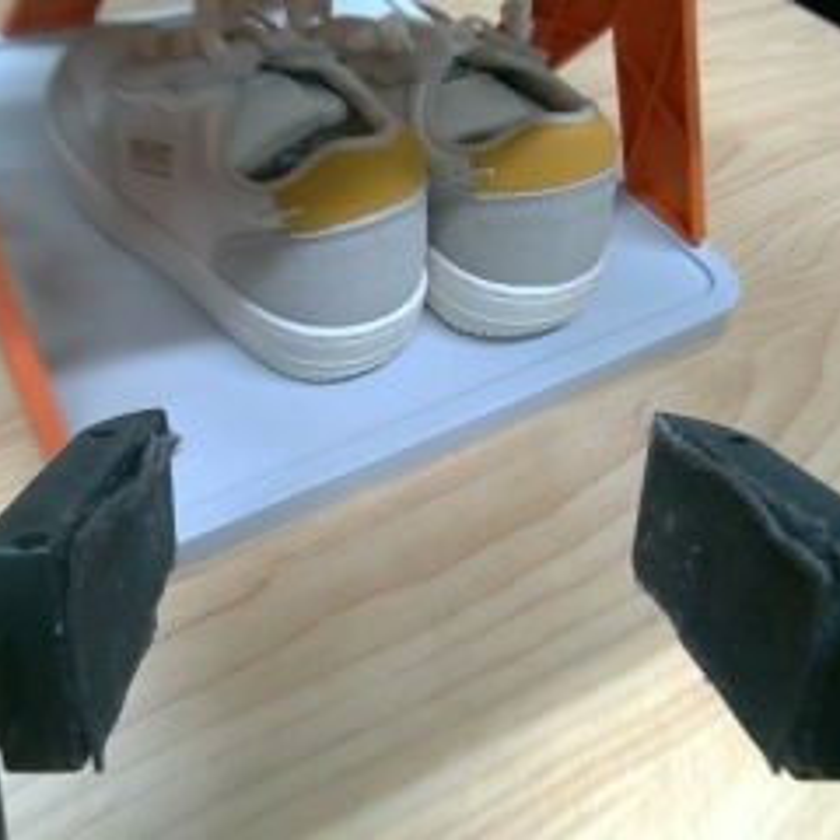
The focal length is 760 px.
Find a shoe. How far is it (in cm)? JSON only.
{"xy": [243, 166], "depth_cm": 20.1}
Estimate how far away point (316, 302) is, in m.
0.21
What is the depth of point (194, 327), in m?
0.23
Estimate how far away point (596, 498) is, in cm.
22.1
